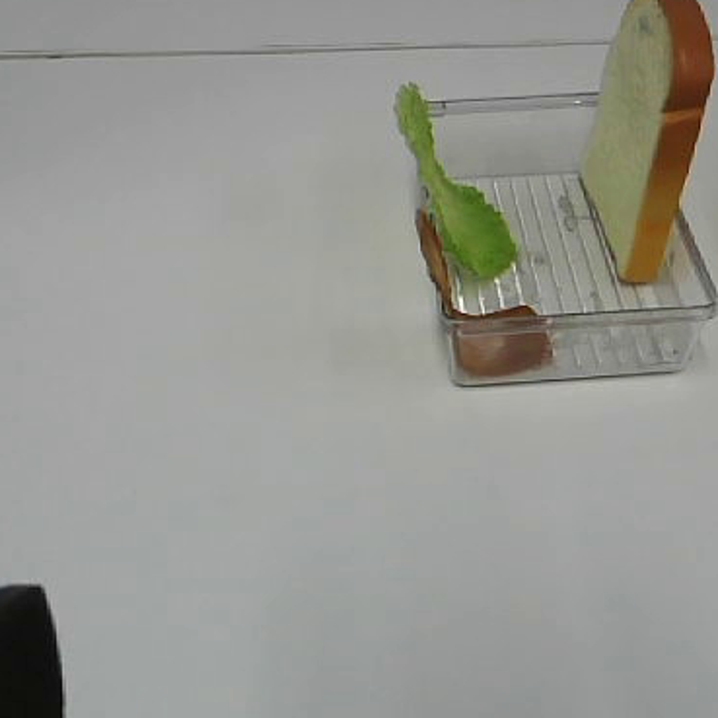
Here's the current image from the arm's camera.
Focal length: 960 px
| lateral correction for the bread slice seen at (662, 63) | Right. |
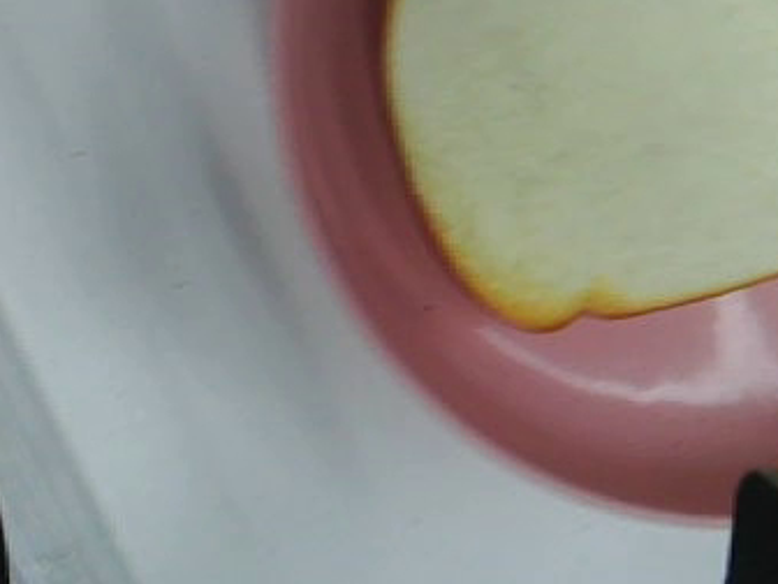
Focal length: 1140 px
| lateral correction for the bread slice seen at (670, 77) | Right. |
